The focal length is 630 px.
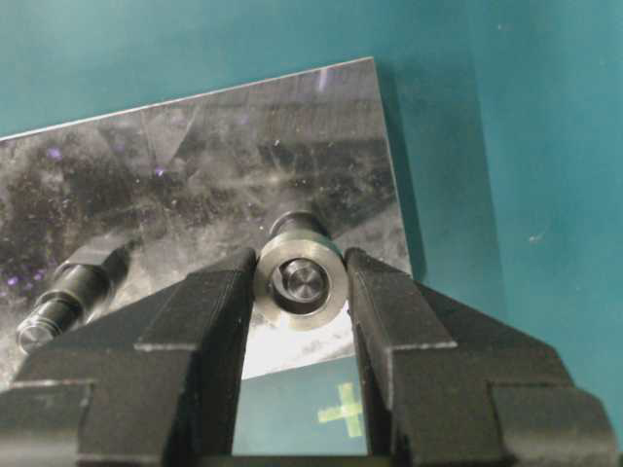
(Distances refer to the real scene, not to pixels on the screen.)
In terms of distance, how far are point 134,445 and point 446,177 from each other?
0.597ft

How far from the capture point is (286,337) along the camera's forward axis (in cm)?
22.3

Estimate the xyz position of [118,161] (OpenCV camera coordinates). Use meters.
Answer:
(-0.061, -0.026, 0.204)

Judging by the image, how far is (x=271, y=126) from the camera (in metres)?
0.204

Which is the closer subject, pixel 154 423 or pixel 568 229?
pixel 154 423

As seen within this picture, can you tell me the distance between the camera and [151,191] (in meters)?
0.207

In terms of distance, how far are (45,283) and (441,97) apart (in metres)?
0.153

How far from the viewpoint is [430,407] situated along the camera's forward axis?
0.080m

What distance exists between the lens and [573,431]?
0.078 metres

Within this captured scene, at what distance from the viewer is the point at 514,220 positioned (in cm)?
24.3

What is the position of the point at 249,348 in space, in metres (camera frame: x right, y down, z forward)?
(-0.020, 0.037, 0.223)

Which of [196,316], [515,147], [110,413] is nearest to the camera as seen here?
[110,413]

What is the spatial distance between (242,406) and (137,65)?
0.138m

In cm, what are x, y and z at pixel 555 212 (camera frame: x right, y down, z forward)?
(9.5, -1.2, 24.4)

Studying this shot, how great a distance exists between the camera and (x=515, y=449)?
0.256ft

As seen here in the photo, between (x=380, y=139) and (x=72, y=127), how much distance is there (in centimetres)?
9.8

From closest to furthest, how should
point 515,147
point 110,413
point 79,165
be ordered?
point 110,413, point 79,165, point 515,147

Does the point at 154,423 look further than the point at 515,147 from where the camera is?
No

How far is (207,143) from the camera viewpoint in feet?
0.669

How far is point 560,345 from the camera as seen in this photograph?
259 mm

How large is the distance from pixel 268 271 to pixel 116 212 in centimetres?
7.7

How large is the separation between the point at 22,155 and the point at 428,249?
0.147 m

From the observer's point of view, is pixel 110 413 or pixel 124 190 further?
pixel 124 190
